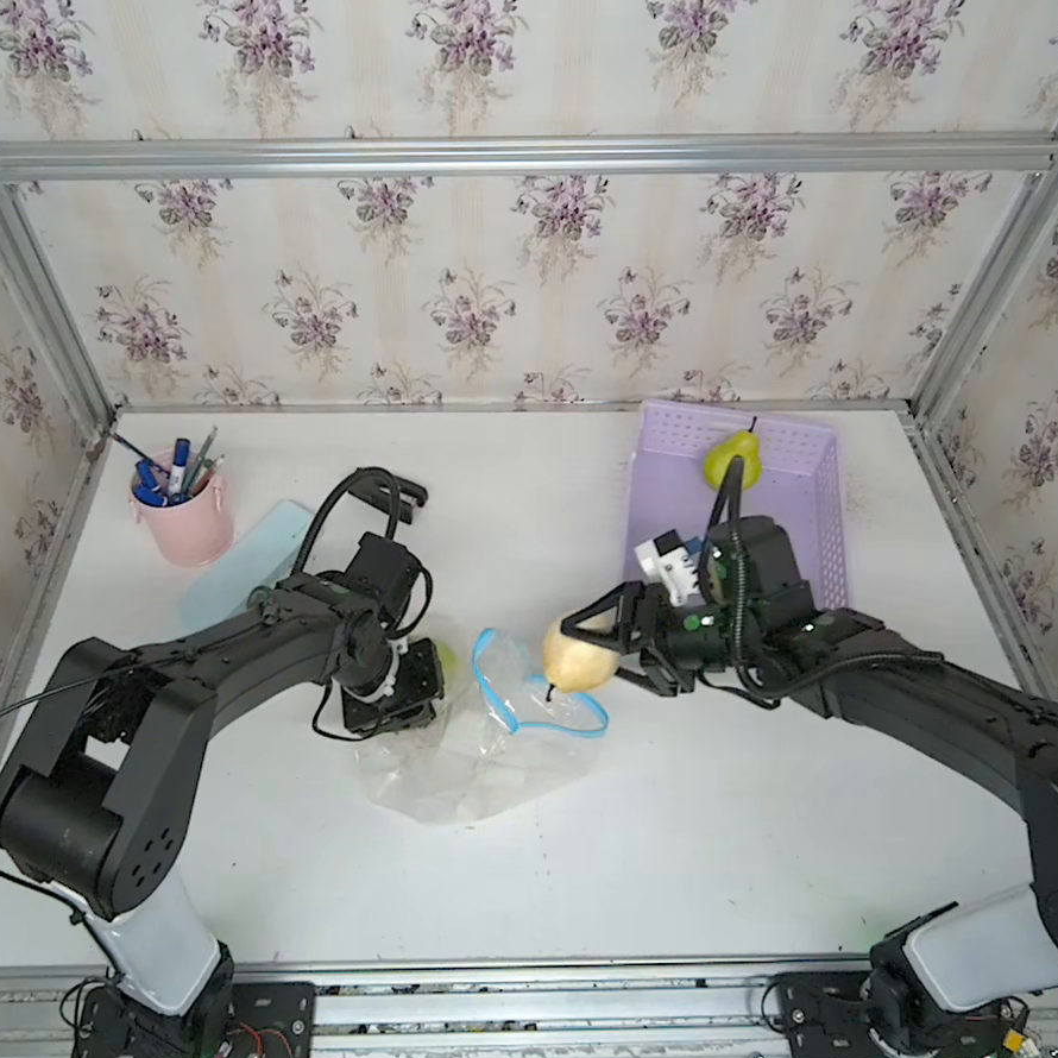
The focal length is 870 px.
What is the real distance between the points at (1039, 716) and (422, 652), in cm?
51.3
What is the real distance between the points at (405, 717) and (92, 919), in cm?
35.1
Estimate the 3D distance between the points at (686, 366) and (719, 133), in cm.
34.0
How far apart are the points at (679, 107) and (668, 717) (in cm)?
65.3
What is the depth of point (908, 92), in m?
0.947
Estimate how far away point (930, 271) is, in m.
1.102
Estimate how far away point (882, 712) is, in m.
0.595
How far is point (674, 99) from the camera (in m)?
0.953
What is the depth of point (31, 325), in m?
1.102
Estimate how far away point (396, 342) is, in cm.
118.9
